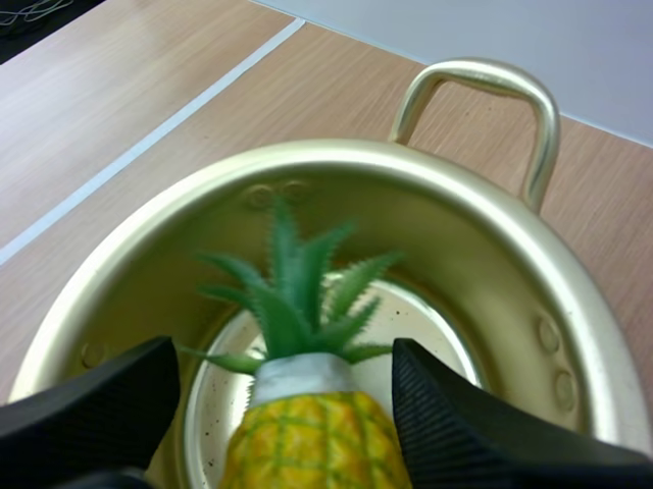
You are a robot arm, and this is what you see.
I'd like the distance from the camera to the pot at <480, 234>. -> roughly 123 mm
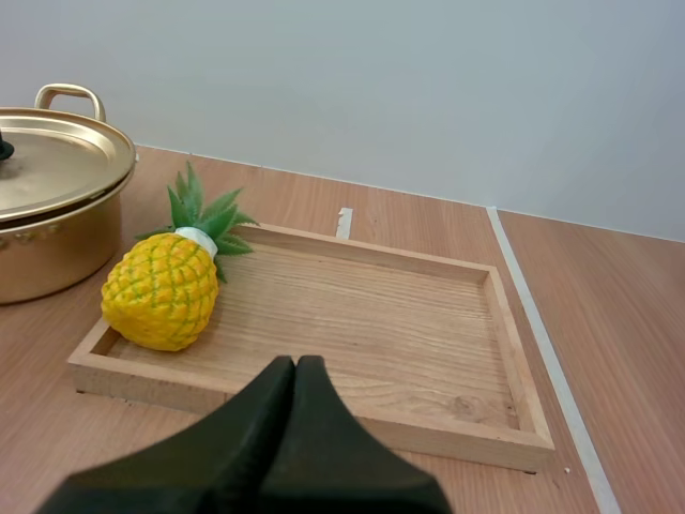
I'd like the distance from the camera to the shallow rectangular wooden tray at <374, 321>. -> roughly 293 mm
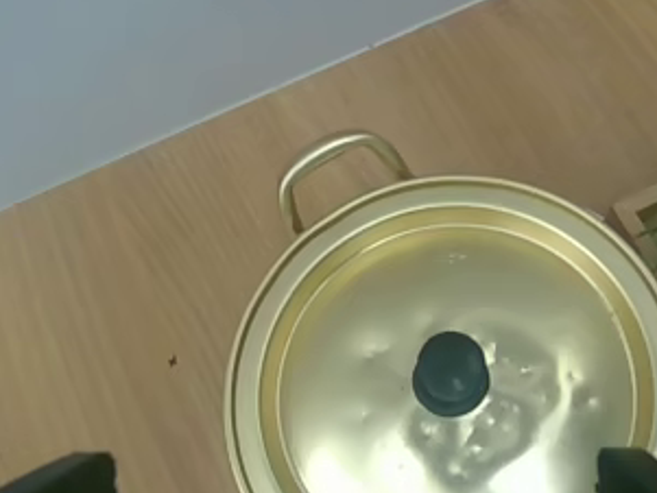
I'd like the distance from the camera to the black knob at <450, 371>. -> roughly 284 mm
